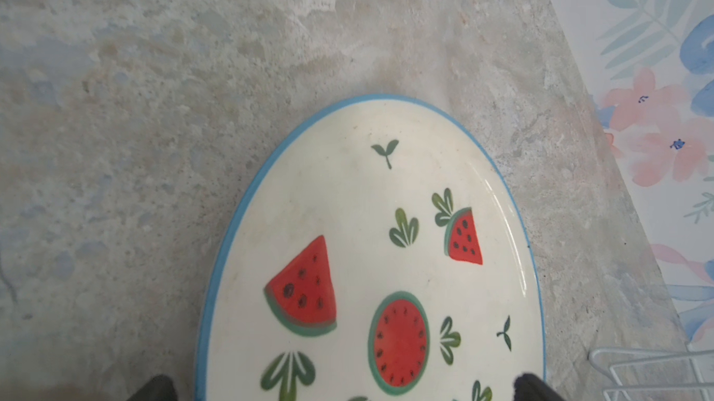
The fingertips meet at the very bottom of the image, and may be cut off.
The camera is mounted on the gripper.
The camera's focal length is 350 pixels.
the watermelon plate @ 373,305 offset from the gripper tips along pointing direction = 5.7 centimetres
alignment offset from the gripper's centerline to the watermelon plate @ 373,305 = 1.4 centimetres right, 2.4 centimetres down
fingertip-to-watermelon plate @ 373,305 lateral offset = 1.4 centimetres right
